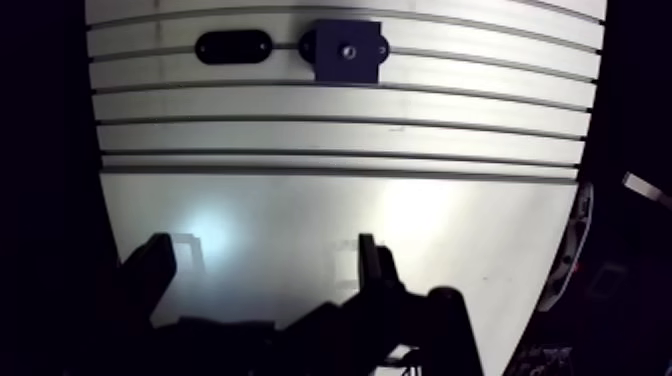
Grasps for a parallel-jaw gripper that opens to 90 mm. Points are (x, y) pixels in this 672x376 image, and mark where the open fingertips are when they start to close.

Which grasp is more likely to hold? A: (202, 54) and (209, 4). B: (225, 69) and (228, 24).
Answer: B

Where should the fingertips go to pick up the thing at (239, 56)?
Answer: [[234, 22], [235, 70]]

